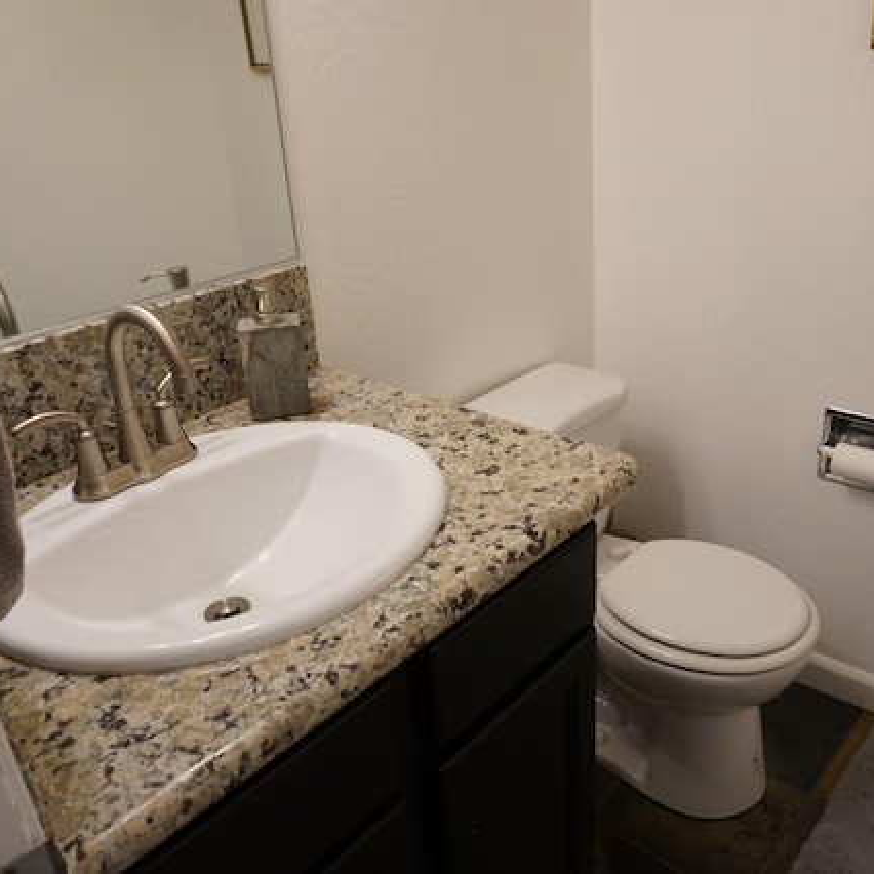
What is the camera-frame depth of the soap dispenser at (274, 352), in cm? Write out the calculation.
Edge pixels: (263, 283), (283, 419)
Actual size across the view: about 18.8 cm
Apparent size = sqrt((283 - 263)^2 + (419 - 283)^2) = 137 px
Focal length: about 820 px
Depth = focal length * actual size / apparent size = 820 * 18.8 / 137 = 112.5 cm
